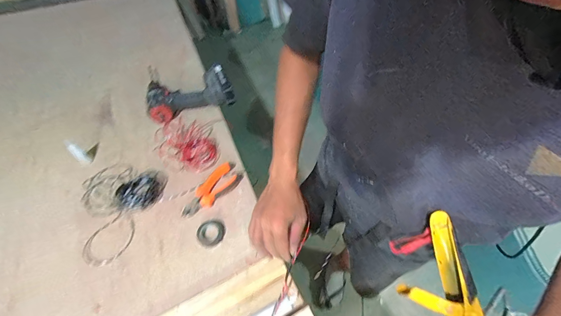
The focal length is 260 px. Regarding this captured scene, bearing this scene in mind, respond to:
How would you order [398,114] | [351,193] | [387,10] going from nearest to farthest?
[387,10], [398,114], [351,193]

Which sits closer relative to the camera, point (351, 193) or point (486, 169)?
point (486, 169)

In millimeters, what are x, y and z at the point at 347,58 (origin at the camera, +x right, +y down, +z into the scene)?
(70, -104, 270)

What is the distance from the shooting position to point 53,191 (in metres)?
0.629

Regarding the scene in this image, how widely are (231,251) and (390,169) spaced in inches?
14.34

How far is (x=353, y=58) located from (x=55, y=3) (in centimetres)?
147.3

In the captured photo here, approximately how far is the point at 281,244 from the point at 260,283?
0.398ft

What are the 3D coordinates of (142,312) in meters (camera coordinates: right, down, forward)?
(-0.257, 0.287, 0.479)

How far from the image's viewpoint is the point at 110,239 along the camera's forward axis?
547 millimetres

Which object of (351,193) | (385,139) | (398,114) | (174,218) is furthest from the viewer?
(174,218)

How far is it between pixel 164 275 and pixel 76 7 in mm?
1425

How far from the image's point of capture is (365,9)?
0.228 metres

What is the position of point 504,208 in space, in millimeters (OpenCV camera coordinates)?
(231, 52, 265)

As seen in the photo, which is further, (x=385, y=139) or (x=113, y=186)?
(x=113, y=186)

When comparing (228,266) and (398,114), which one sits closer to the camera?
(398,114)

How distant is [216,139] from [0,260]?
52.4 centimetres

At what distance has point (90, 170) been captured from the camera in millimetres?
645

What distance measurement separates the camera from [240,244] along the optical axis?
0.543 m

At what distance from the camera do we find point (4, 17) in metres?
1.120

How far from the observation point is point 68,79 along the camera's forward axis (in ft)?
2.952

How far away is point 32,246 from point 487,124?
811 millimetres

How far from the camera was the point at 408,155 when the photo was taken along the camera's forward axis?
0.302 metres

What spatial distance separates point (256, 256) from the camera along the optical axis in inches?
20.64
